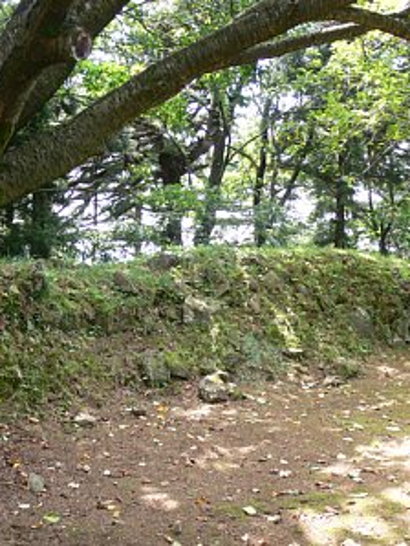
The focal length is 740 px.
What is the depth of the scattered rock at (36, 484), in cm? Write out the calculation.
Edge pixels: (36, 473), (36, 492)
Actual size ≈ 12.6 cm
Apparent size = 492 − 473 = 19 px
Depth = focal length × actual size ÷ apparent size = 740 × 12.6 ÷ 19 = 490.7 cm
